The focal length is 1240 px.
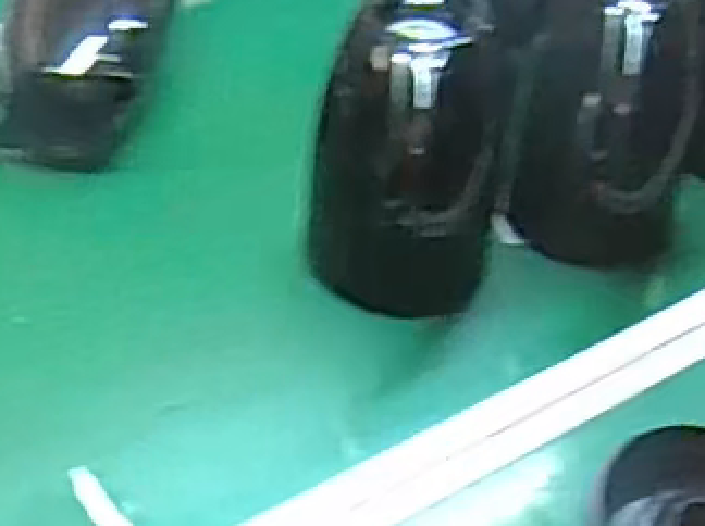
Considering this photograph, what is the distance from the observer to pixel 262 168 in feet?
3.261

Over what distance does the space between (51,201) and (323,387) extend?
0.273 meters

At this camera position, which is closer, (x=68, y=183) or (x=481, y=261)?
(x=481, y=261)

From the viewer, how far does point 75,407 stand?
31.20 inches

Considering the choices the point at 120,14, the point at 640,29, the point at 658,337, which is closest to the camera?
the point at 640,29

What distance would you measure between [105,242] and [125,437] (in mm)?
215

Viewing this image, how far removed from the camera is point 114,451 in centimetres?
75.9

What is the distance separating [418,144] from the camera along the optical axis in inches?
27.86

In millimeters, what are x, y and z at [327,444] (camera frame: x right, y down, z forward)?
(-17, 124, 842)

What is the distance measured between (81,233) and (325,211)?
0.225m

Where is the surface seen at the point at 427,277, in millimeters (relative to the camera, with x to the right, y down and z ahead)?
(51, 10, 838)

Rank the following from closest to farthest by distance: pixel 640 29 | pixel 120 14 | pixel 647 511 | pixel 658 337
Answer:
1. pixel 647 511
2. pixel 640 29
3. pixel 658 337
4. pixel 120 14

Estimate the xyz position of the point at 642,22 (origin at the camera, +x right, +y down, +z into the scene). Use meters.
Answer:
(0.174, -0.144, 0.747)

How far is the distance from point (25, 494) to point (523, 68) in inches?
16.81

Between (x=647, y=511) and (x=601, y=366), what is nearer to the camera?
(x=647, y=511)

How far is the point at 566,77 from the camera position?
2.718 feet

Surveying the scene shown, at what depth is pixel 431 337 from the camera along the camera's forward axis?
86.8 cm

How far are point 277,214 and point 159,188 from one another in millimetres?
103

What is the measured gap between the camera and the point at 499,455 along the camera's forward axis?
29.33 inches

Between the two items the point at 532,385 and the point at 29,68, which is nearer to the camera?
the point at 532,385

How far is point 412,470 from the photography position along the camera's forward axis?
2.429 feet

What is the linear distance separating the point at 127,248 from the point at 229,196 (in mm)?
93

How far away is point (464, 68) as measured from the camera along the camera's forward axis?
77.1 centimetres
